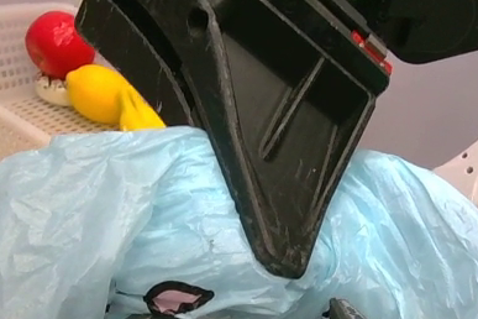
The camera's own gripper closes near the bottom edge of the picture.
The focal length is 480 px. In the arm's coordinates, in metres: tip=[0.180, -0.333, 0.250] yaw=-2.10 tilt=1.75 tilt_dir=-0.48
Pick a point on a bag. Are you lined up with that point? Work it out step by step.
Bag: pixel (119, 221)
Where the gripper would land if lowered straight down: (253, 308)
Error right in the image ≈ -0.041 m
Error up in the image ≈ -0.005 m (measured in the arm's xy plane; from this camera angle, the point appears above the landing spot)
Image right, in the arm's axes = (cos(yaw), sin(yaw)) = (cos(-2.10), sin(-2.10)) = (-0.505, -0.863)
Image up, in the arm's axes = (-sin(yaw), cos(yaw)) = (0.863, -0.505)
Move = error right · image right + error up · image up = -0.041 · (-0.505, -0.863) + (-0.005) · (0.863, -0.505) = (0.016, 0.038) m
Target = tip + move = (0.180, -0.333) + (0.016, 0.038) = (0.196, -0.295) m
Length of the move = √(0.016² + 0.038²) = 0.041 m
Lined up (within 0.02 m)? 0.041 ≥ 0.02, so no
